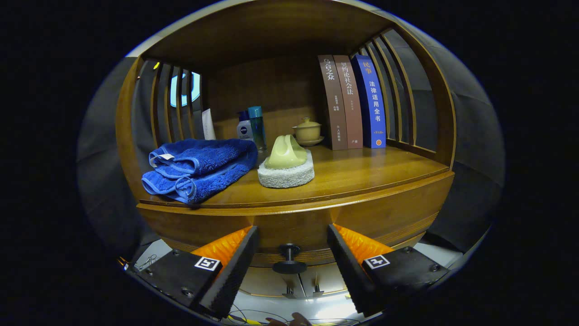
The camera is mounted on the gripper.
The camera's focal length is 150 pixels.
Between the lidded tea cup at pixel [307, 131] and the green-handled scrubbing sponge at pixel [286, 166], how far is it? A rough figure will do.
The green-handled scrubbing sponge at pixel [286, 166] and the lidded tea cup at pixel [307, 131] are 222 mm apart.
Between the spot at pixel [398, 208] and the folded blue towel at pixel [201, 166], how far is it? A rough figure will do.
The folded blue towel at pixel [201, 166] and the spot at pixel [398, 208] are 244 mm apart.
Between the countertop at pixel [362, 174] and the spot at pixel [252, 65], how far is it? A rough figure will do.
The spot at pixel [252, 65] and the countertop at pixel [362, 174] are 511 mm apart.
Between the spot at pixel [268, 184] and the spot at pixel [367, 225], how far is it? A rough figure will do.
The spot at pixel [367, 225] and the spot at pixel [268, 184] are 126 mm apart.
Between the spot at pixel [340, 93] and the spot at pixel [225, 123], how far is it? A rough figure will do.
The spot at pixel [225, 123] and the spot at pixel [340, 93] are 378 mm apart.
Of the green-handled scrubbing sponge at pixel [286, 166] and the lidded tea cup at pixel [307, 131], which sits deeper in the scene?
Ranking the green-handled scrubbing sponge at pixel [286, 166] and the lidded tea cup at pixel [307, 131] by depth, the farther comes out as the lidded tea cup.
